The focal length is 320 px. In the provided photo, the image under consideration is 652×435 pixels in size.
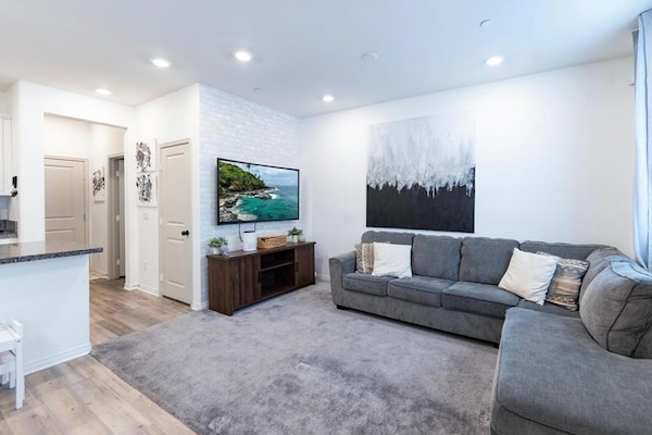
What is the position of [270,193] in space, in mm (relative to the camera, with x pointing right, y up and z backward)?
(-817, 357, -4674)

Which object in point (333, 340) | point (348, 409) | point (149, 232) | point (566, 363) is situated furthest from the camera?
point (149, 232)

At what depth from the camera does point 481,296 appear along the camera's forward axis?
2.85 metres

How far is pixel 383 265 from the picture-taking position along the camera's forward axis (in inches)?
146

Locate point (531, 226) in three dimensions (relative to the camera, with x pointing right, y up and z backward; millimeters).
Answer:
(2293, -104, -3442)

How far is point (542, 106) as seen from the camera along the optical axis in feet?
11.0

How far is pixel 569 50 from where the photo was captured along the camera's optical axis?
2867 mm

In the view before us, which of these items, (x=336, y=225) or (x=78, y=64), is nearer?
(x=78, y=64)

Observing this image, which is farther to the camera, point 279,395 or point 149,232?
point 149,232

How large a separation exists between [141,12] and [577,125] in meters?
4.07

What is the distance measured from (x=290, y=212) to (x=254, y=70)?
2212 millimetres

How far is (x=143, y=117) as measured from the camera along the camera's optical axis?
178 inches

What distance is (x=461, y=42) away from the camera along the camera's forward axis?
2.76 meters

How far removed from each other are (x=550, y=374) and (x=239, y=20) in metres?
3.03

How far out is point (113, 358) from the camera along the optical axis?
2660 millimetres

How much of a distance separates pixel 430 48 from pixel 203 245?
3.26 metres

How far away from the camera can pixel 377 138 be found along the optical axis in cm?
450

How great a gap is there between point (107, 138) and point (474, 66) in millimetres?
5654

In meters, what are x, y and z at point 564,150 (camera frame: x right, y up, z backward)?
(2.52, 0.70, -3.26)

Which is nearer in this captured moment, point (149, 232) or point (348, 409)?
point (348, 409)

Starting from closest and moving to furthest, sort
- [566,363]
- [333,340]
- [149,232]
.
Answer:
1. [566,363]
2. [333,340]
3. [149,232]

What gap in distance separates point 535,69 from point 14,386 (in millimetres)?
5250

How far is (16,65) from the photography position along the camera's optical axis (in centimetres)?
334
